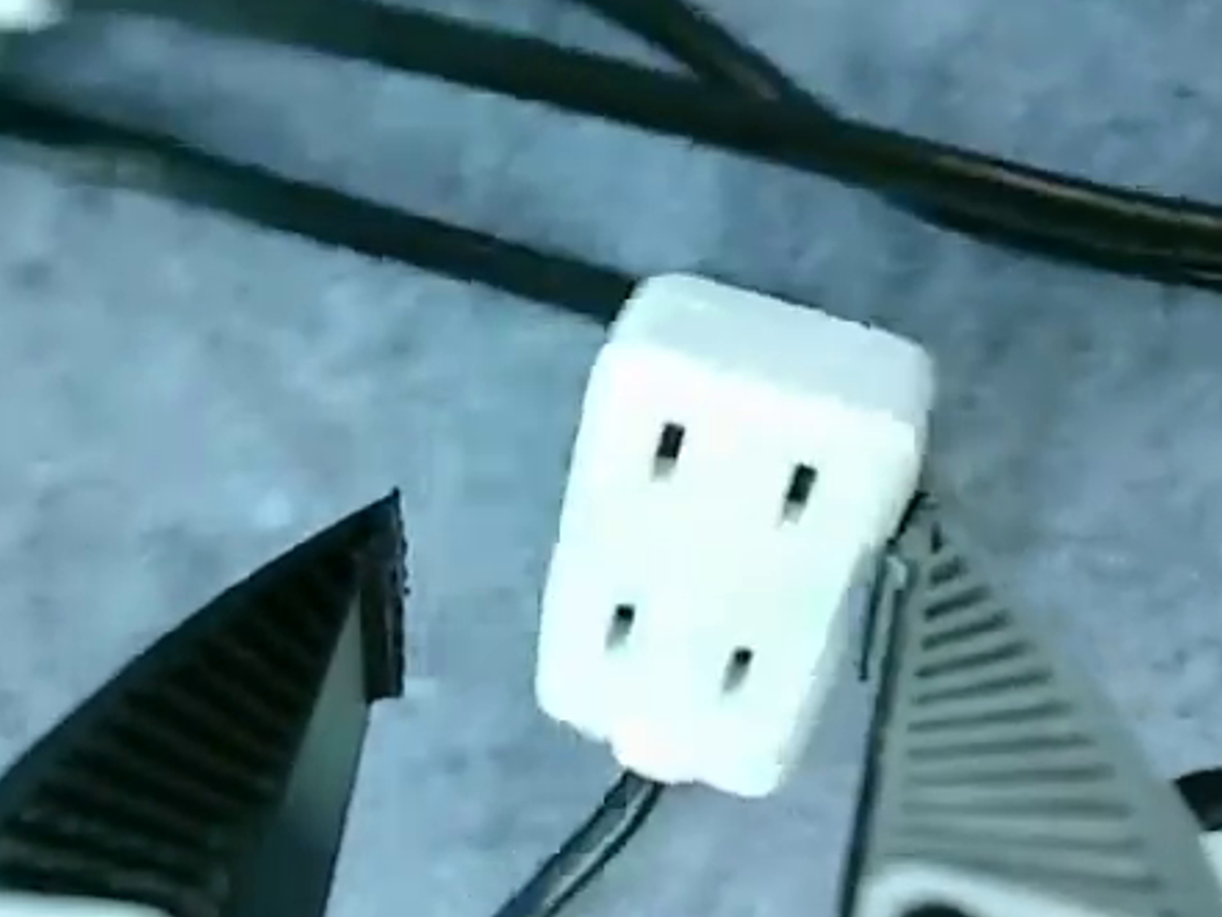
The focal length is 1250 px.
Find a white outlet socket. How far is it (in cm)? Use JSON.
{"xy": [735, 536], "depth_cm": 11.5}
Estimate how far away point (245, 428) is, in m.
0.131
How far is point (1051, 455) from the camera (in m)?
0.136
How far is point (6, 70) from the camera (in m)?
0.112
